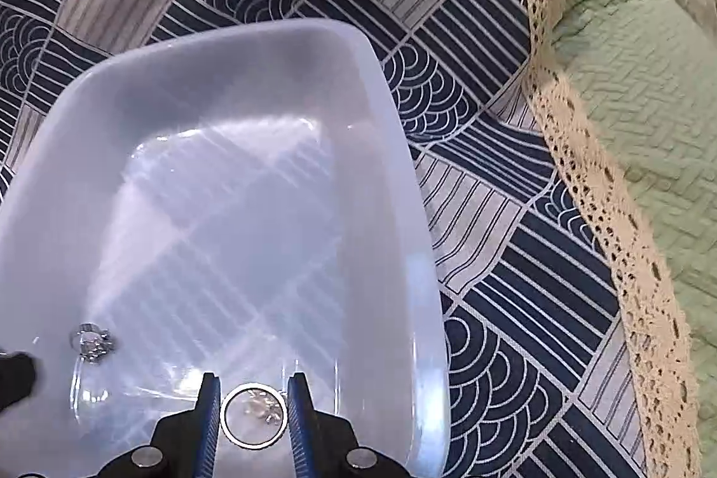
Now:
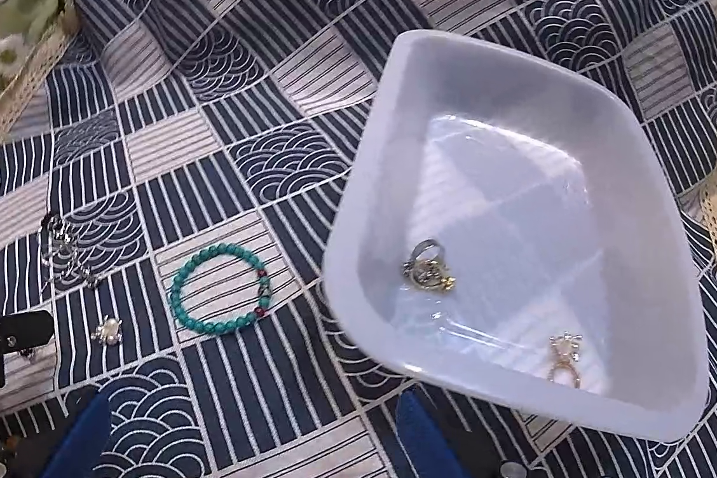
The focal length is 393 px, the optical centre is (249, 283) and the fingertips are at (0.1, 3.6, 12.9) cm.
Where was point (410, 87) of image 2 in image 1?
[67, 145]
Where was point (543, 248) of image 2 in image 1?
[250, 267]
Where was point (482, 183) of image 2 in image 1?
[178, 210]
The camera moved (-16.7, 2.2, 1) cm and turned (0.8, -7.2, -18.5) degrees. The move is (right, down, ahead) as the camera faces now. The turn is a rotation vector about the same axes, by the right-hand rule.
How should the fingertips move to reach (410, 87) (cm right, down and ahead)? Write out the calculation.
In image 1: (67, 145)
Lens distortion: too large to triangulate
Depth ≈ 21.6 cm
Right of the camera ≈ 10.4 cm
Down from the camera ≈ -12.7 cm
Offset = (right, down, depth) - fingertips = (10.4, -12.7, 21.6) - (0.1, 3.6, 12.9) = (10.3, -16.3, 8.7) cm
Would closing now pinch that exact spot? no
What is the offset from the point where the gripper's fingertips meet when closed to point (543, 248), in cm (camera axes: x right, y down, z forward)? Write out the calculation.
In image 1: (250, 267)
Lens distortion: too large to triangulate
Depth ≈ 20.5 cm
Right of the camera ≈ 19.4 cm
Down from the camera ≈ -2.3 cm
Offset = (right, down, depth) - fingertips = (19.4, -2.3, 20.5) - (0.1, 3.6, 12.9) = (19.3, -5.9, 7.6) cm
Would closing now pinch that exact spot? no
